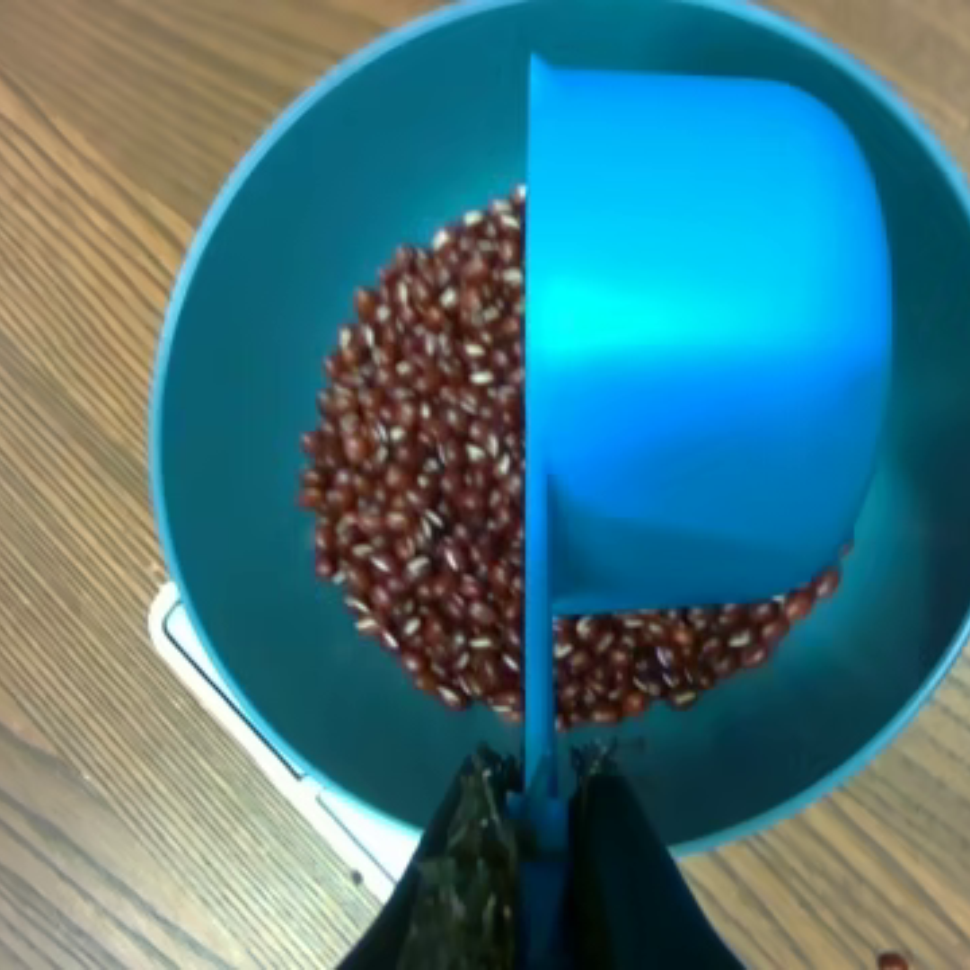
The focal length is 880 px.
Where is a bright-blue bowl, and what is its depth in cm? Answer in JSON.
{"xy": [392, 149], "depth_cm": 19.5}
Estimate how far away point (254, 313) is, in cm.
19.6
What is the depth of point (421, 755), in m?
0.182
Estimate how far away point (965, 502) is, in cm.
16.0
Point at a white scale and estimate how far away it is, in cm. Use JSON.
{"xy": [378, 866], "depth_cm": 25.3}
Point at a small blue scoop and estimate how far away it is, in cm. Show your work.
Position in the image: (709, 270)
Opposite edges: (526, 427), (879, 427)
Size in the image = 879 - 526 = 353 px
Actual size ~ 4.3 cm
Distance from the camera = focal length * actual size / size in the image = 880 * 4.3 / 353 = 10.7 cm
